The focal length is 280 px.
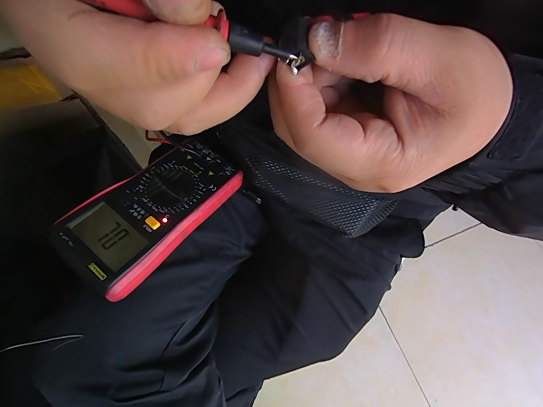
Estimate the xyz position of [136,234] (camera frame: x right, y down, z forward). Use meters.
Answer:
(-0.118, 0.027, 0.242)

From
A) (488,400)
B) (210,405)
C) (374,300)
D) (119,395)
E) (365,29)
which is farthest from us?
(488,400)

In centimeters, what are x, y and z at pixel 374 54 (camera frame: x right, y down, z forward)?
(3.6, -5.2, 9.8)

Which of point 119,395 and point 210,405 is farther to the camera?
point 210,405

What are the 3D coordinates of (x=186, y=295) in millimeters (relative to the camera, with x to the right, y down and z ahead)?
(-83, 89, 270)

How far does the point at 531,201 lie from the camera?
0.15 metres

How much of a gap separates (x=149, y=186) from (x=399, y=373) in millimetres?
819

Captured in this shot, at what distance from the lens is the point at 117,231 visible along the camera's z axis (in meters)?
0.24

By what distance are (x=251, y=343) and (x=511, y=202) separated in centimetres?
28.2

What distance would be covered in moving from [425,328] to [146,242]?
33.59 inches

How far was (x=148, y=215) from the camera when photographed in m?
0.25

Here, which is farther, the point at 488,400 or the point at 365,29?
the point at 488,400

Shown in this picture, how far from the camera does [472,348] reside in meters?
0.77

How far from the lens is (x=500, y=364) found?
0.75 metres

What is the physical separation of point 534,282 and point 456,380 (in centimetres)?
39.6

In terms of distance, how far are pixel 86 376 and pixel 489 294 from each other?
1.01m

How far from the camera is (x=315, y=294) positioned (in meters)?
0.30

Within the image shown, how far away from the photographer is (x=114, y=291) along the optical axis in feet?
0.71

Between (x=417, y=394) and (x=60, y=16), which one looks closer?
(x=60, y=16)

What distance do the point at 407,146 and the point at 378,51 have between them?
38 mm

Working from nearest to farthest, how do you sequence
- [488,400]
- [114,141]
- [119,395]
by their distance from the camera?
[119,395], [114,141], [488,400]

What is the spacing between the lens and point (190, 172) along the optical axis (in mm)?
282

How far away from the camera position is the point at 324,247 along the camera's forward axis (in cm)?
30.9
